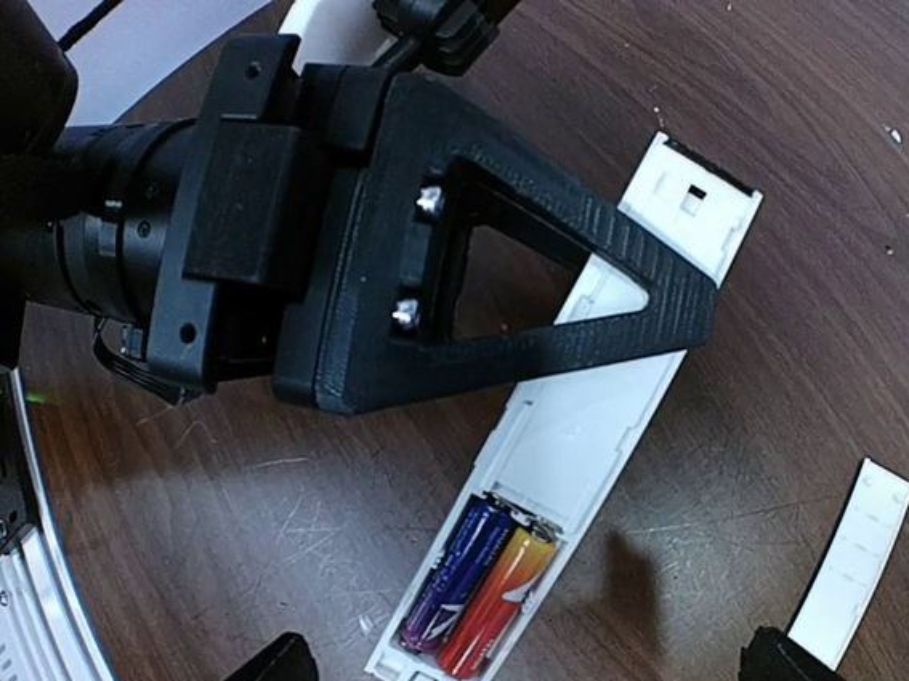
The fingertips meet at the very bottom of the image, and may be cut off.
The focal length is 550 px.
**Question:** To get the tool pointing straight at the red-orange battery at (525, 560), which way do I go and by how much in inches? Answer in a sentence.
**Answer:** Adjust 0.0 inches to the left and 0.1 inches up.

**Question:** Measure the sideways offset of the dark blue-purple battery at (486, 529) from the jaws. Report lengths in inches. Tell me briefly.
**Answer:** Approximately 0.4 inches to the left.

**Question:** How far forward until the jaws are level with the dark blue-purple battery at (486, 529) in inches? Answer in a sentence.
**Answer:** I'd say 1.3 inches.

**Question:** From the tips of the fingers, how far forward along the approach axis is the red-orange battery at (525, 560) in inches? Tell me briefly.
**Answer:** Roughly 1.2 inches.

